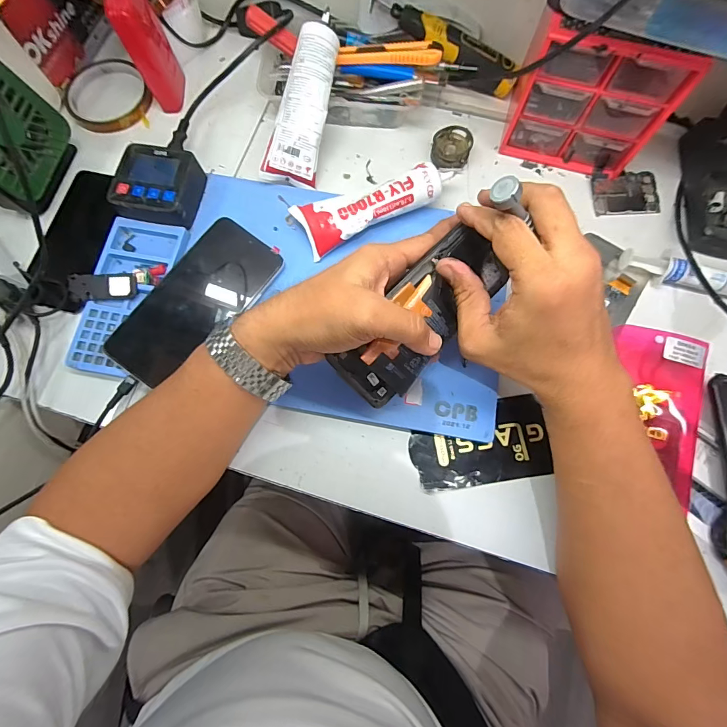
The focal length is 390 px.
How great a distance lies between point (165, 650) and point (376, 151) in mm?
571

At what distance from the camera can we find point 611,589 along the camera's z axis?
25.3 centimetres

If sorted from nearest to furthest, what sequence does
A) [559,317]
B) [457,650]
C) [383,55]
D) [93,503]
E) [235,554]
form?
[559,317], [93,503], [383,55], [457,650], [235,554]

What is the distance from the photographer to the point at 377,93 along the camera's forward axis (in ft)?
1.321

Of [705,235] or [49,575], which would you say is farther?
[705,235]

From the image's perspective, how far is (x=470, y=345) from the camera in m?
0.266

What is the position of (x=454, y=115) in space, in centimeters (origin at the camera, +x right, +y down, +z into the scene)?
(10.1, -27.6, 43.1)

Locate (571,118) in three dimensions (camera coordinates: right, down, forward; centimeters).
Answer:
(19.8, -23.3, 36.9)

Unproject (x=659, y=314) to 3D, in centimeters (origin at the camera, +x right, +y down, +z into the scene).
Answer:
(28.3, -4.7, 37.0)

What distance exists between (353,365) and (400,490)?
118mm

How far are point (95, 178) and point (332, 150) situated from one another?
0.259 m

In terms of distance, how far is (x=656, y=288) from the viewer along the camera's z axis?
37.7 centimetres

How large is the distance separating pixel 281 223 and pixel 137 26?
21.4 centimetres

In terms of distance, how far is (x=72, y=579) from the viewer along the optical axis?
24.2 cm

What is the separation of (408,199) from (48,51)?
39.8 cm

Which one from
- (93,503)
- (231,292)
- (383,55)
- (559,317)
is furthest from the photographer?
(383,55)

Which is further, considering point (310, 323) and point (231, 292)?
point (231, 292)

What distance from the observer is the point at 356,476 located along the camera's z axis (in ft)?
1.077

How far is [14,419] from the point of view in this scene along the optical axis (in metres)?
0.357

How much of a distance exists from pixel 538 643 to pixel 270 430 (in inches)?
16.22

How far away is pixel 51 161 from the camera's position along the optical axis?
1.222 ft

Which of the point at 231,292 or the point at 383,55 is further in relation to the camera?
the point at 383,55

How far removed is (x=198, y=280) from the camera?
34.5cm
